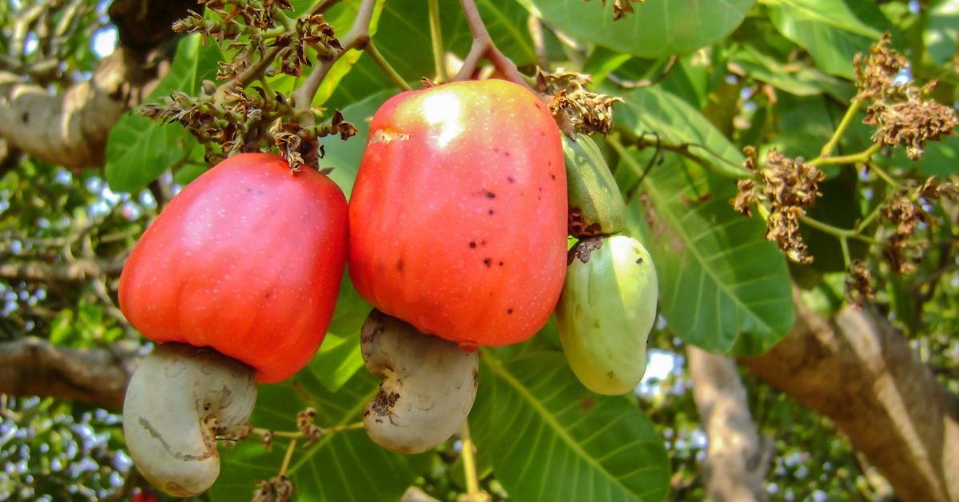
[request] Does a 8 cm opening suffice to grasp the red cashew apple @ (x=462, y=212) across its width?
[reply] yes
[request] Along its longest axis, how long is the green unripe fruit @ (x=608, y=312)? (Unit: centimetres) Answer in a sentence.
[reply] It's 3.8 cm long.
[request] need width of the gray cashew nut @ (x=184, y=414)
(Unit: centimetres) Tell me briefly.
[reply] 2.5 cm
